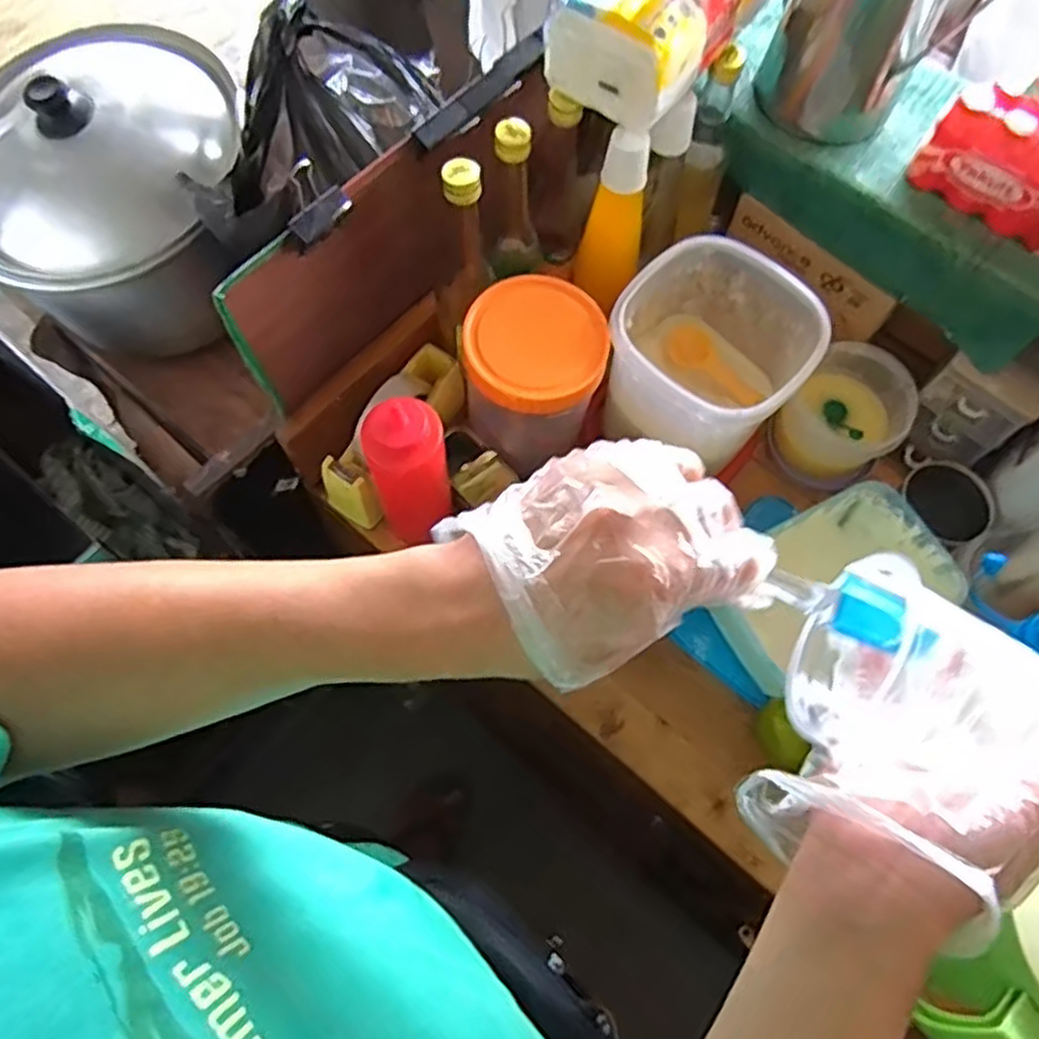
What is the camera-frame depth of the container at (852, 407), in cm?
74.2
